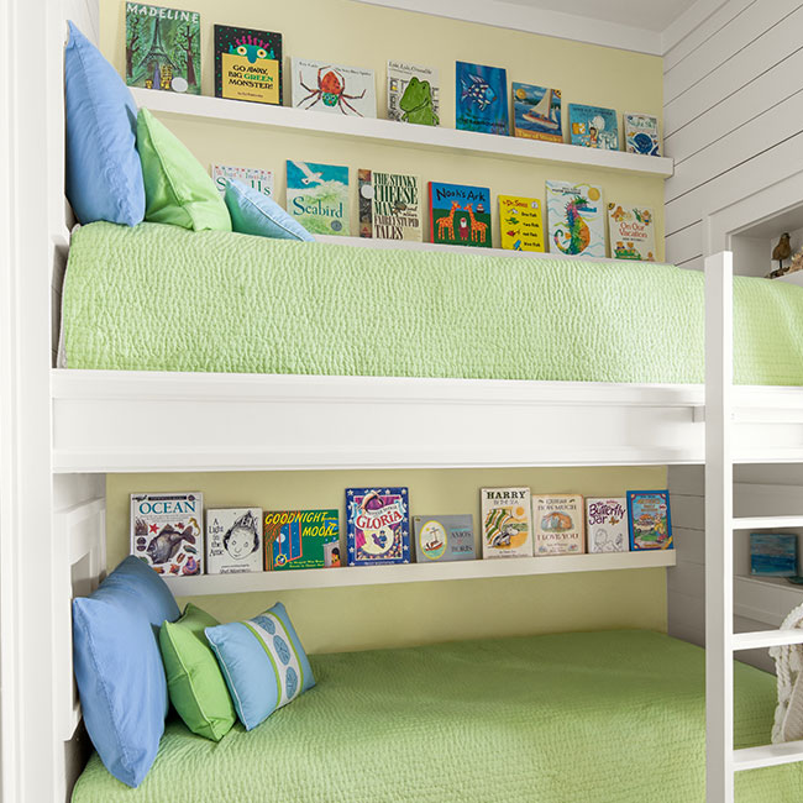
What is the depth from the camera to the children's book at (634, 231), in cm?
302.0
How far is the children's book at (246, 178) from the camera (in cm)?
254.3
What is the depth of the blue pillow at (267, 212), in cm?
173.4
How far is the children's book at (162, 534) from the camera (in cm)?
237.1
